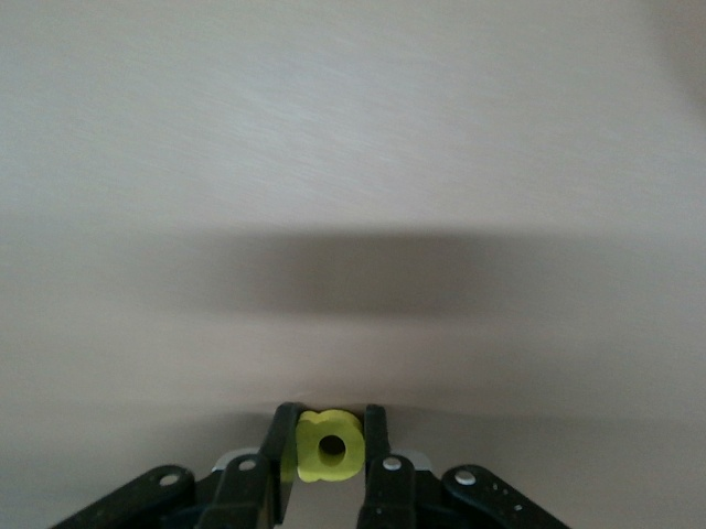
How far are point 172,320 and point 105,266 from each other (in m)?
0.031

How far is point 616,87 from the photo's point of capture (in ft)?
0.457

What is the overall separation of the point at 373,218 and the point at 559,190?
2.53 inches

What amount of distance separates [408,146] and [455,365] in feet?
0.261

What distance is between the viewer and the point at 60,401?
0.162 meters

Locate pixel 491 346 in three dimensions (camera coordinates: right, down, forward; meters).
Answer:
(0.049, 0.028, 0.154)

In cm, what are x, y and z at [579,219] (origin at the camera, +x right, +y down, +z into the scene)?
(7.7, -1.7, 14.6)

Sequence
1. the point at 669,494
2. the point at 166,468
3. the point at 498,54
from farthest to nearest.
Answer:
the point at 669,494 → the point at 498,54 → the point at 166,468

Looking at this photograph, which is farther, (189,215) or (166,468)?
(189,215)

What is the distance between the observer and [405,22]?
5.44 inches

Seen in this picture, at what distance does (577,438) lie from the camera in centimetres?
15.9

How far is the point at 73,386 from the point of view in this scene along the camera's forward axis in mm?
160

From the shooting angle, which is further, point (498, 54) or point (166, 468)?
point (498, 54)

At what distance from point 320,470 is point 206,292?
0.074m

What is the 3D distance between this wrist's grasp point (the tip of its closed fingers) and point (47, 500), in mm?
116

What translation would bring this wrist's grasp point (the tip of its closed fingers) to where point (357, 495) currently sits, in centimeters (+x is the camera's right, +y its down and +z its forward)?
(1.1, 2.5, 0.0)

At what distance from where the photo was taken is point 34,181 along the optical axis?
14.9 centimetres

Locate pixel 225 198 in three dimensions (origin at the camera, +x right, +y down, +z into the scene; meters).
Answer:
(-0.045, -0.024, 0.148)

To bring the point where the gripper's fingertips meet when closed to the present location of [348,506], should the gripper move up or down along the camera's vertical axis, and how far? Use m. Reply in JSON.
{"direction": "down", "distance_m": 0.030}

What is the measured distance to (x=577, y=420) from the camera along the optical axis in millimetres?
158

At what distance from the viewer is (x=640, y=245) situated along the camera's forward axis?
0.147 meters

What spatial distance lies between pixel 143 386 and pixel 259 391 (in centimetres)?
4.4

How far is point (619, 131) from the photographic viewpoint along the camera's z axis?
0.142 metres

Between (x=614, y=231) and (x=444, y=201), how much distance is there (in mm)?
60

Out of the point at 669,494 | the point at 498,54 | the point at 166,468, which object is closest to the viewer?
the point at 166,468

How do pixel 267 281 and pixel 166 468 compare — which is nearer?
pixel 166 468

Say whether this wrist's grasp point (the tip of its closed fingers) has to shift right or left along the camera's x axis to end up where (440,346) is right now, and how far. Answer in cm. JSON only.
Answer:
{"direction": "right", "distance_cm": 4.1}
